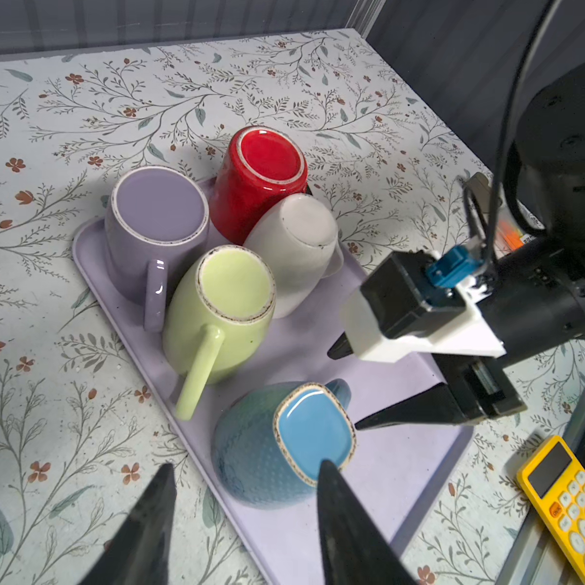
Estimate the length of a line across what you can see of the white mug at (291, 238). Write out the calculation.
Physical size ≈ 7.8 cm
Edge pixels: (277, 203), (312, 289)
Size in the image = √((312 − 277)² + (289 − 203)²) = 93 px
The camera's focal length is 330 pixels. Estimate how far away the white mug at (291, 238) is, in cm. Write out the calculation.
Distance = focal length × physical size / size in the image = 330 × 7.8 / 93 = 27.7 cm
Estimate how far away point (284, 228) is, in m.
0.26
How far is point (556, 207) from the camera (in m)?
0.15
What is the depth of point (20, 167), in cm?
33.0
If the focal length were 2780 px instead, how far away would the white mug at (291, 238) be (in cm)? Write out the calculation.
Distance = focal length × physical size / size in the image = 2780 × 7.8 / 93 = 233.2 cm
